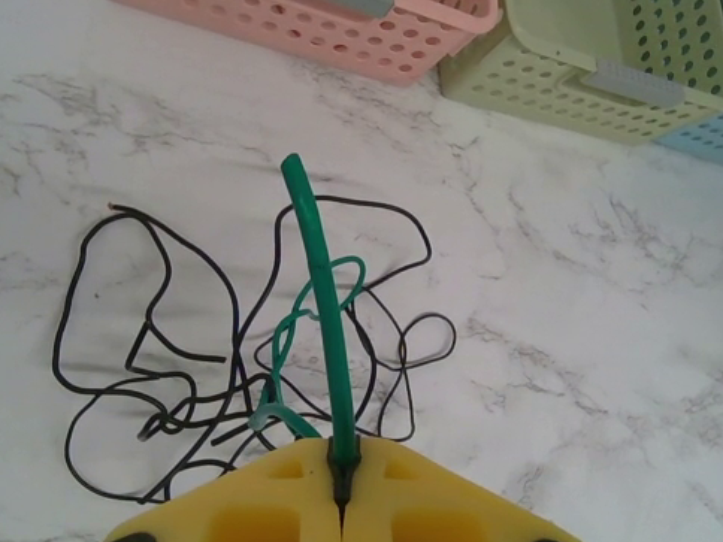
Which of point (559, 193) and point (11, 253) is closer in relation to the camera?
point (11, 253)

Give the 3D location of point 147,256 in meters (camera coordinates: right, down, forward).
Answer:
(-0.108, -0.007, 0.289)

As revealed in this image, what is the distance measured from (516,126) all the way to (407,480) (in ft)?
1.294

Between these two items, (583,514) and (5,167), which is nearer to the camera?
(5,167)

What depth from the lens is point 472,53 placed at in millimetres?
371

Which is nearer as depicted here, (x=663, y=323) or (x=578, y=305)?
(x=578, y=305)

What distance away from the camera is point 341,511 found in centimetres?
7.3

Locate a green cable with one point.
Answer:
(318,288)

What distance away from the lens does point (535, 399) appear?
14.77 inches

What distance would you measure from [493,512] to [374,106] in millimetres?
337

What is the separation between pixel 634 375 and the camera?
42.2 centimetres

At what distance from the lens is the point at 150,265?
0.946 feet

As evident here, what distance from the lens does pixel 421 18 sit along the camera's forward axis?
32.2 cm

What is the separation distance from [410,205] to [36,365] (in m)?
0.228

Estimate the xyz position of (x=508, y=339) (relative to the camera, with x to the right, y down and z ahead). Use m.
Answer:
(0.095, 0.045, 0.379)

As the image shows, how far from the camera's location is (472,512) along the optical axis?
70 millimetres

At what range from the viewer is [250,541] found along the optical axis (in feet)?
0.238

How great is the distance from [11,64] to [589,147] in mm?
396
